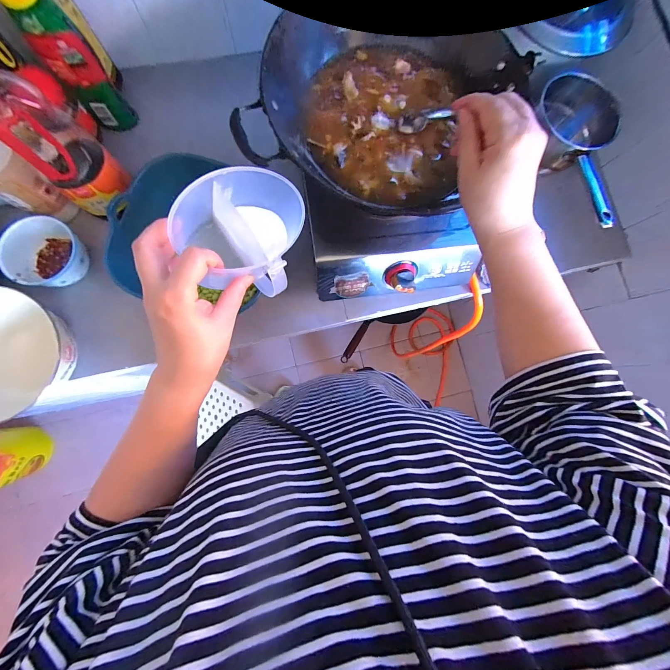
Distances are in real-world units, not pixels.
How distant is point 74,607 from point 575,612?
0.292 meters

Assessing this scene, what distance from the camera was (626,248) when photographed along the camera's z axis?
0.584 metres

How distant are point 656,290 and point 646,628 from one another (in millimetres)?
702

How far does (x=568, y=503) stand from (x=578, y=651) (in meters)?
0.081

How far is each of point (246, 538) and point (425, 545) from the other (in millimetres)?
109

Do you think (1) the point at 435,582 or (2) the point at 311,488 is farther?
(2) the point at 311,488

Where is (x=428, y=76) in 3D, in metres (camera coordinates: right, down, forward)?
(0.140, -0.388, 0.431)

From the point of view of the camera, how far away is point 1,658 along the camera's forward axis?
18.4 cm

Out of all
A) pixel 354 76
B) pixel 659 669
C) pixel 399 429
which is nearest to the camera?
pixel 659 669

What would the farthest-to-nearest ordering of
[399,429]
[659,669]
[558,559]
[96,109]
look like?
[96,109]
[399,429]
[558,559]
[659,669]

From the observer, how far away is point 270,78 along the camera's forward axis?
0.353 meters

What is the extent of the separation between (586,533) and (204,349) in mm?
295

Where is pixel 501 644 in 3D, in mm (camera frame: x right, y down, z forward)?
(76, 140, 130)

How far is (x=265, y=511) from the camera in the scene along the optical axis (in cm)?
19.4

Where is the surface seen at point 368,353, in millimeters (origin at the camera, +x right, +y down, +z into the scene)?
(149, 83, 1265)

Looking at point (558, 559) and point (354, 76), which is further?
point (354, 76)

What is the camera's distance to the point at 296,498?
0.198 metres

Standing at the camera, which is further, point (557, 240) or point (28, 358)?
point (557, 240)

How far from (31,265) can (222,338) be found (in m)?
0.485

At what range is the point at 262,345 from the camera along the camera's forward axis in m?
1.232

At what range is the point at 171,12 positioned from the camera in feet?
1.654

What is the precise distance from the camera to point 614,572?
14.9 cm

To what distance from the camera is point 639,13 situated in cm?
51.0
